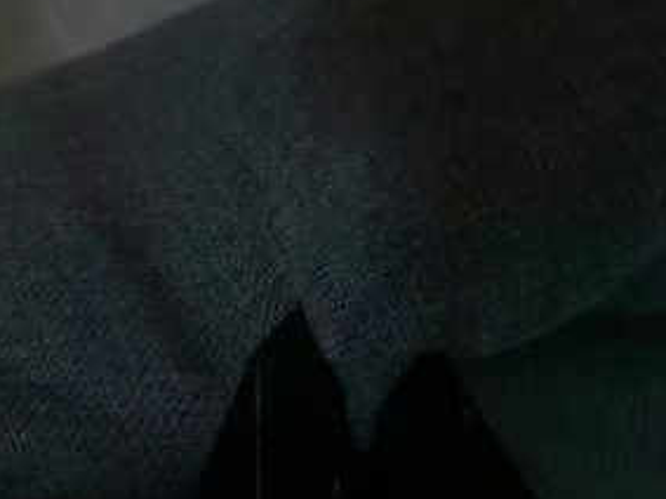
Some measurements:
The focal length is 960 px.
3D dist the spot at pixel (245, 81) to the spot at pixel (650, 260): 0.04 metres
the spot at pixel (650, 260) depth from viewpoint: 0.09 metres
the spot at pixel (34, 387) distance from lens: 0.10 metres
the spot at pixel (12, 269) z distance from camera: 0.10 metres
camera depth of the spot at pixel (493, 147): 0.09 metres
